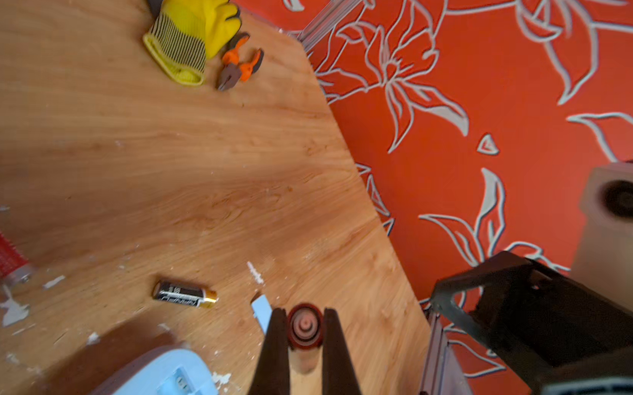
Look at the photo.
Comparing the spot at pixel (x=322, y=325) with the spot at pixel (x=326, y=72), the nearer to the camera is the spot at pixel (x=322, y=325).
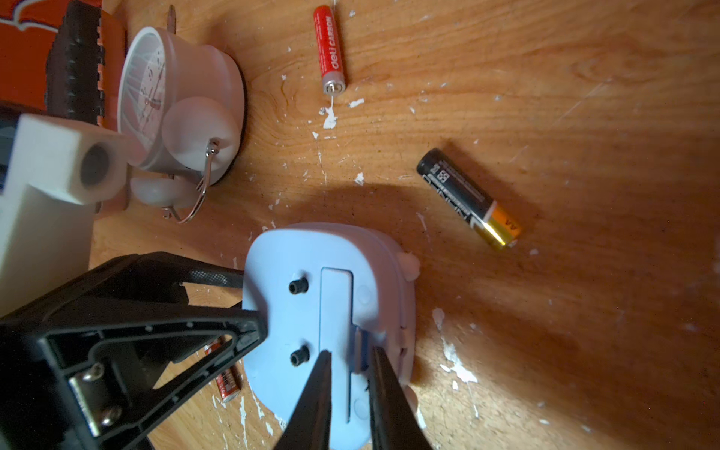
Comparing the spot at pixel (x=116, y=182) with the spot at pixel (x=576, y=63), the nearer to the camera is the spot at pixel (x=576, y=63).
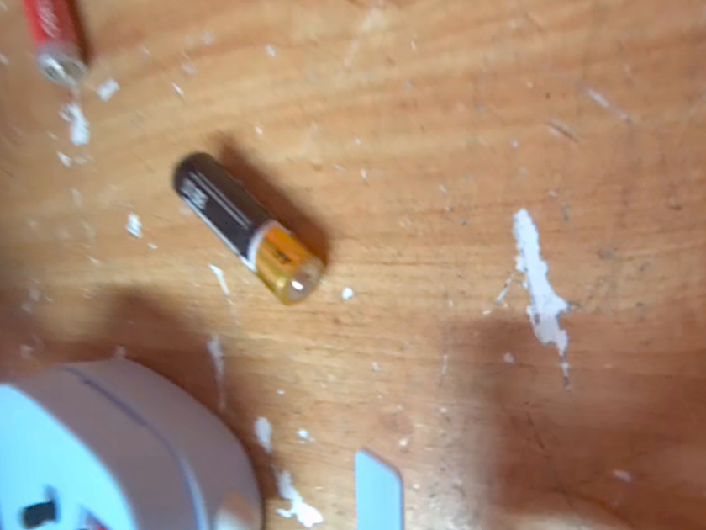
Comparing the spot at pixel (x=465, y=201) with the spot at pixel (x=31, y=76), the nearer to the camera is the spot at pixel (x=465, y=201).
